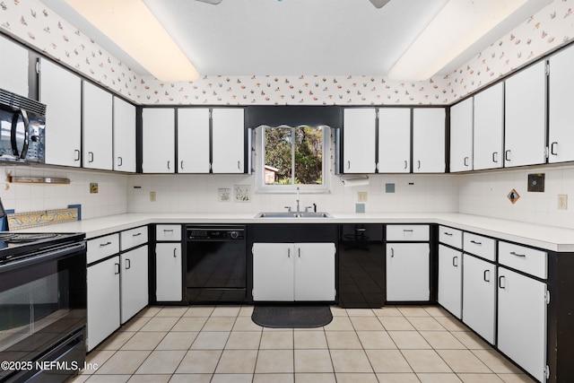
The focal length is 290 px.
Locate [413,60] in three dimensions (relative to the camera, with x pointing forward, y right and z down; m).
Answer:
(2.54, 1.11, -1.16)

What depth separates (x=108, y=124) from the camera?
2697mm

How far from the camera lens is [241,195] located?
3494 mm

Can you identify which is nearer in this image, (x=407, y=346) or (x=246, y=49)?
(x=407, y=346)

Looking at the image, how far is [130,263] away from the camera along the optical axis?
8.25 feet

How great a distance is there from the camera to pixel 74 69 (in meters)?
2.25

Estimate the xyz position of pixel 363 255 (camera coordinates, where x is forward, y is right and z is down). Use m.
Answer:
(2.88, 0.77, 0.64)

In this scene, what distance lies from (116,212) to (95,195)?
378 millimetres

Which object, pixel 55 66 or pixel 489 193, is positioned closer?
pixel 55 66

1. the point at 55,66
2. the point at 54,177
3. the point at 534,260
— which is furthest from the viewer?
the point at 54,177

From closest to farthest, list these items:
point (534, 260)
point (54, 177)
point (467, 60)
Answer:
1. point (534, 260)
2. point (54, 177)
3. point (467, 60)

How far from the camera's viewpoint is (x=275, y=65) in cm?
307

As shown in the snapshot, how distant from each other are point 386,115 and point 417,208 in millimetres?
1190

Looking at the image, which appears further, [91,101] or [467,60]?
[467,60]

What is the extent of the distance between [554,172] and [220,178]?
314 centimetres

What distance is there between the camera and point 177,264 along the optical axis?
2.88 metres

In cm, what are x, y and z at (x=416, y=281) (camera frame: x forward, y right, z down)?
(289, 130, 90)

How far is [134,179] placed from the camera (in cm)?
350

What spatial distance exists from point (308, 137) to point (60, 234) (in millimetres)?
2684

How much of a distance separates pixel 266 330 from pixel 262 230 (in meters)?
0.91

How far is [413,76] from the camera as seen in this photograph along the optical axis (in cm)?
287

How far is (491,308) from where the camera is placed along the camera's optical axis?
206 cm

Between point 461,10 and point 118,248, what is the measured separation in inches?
119
